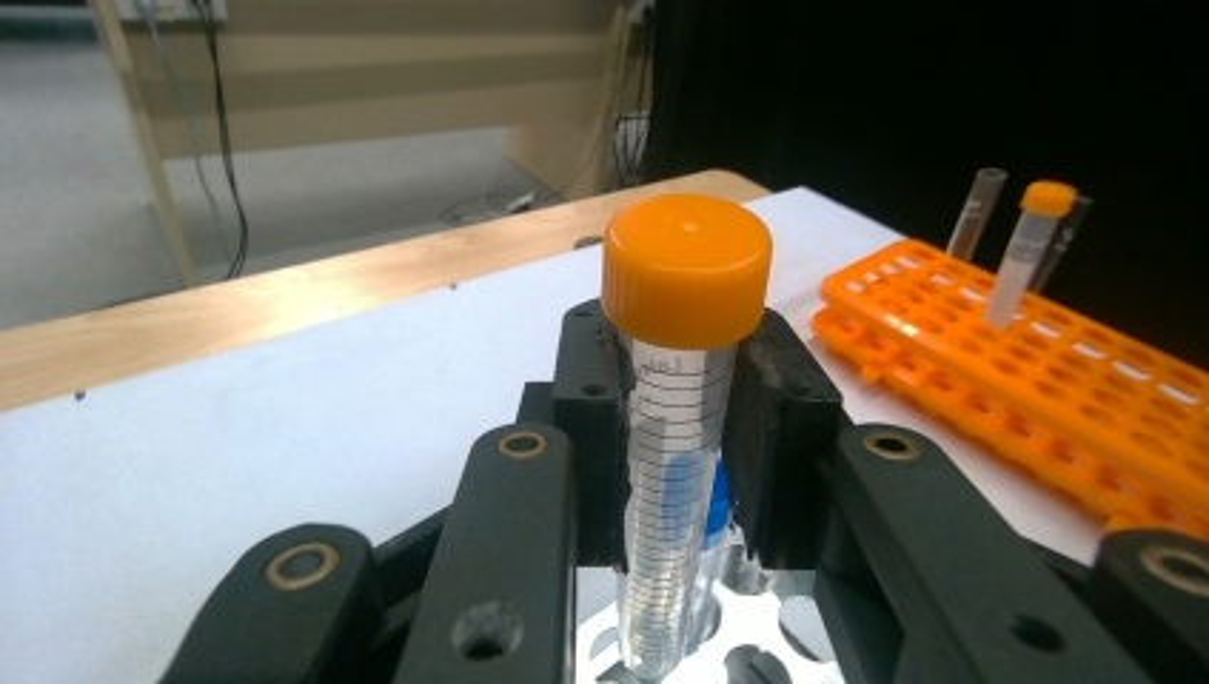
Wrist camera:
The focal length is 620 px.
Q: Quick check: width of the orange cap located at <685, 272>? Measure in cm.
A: 2.2 cm.
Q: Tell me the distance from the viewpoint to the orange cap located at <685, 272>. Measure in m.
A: 0.078 m.
